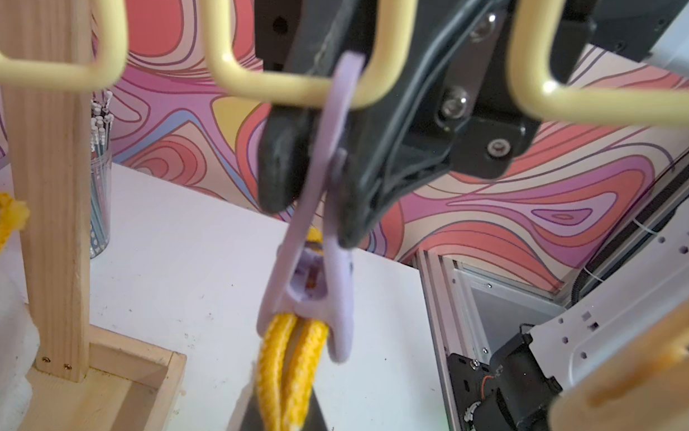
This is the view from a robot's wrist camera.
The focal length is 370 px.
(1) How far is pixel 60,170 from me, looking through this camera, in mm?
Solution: It's about 212 millimeters away.
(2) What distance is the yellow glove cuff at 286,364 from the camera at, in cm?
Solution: Approximately 8.7 centimeters.
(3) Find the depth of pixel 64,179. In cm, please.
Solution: It's 21.6 centimeters away.
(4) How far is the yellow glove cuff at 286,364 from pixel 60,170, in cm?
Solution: I get 21.9 centimeters.
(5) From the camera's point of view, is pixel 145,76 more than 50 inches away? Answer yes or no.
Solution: no
